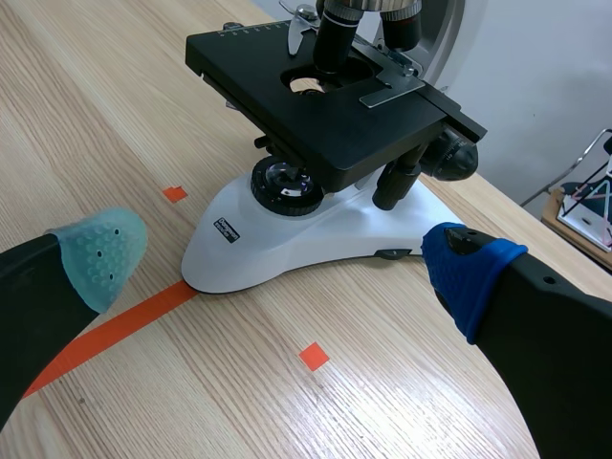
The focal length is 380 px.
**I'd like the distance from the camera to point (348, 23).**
approx. 0.221 m

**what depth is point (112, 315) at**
approx. 0.295 m

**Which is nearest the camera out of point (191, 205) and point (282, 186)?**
point (282, 186)

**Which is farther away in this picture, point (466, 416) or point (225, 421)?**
point (466, 416)

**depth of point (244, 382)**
approx. 0.292 m

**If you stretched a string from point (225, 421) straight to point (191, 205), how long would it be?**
approx. 0.209 m

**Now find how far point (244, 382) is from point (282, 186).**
approx. 0.159 m

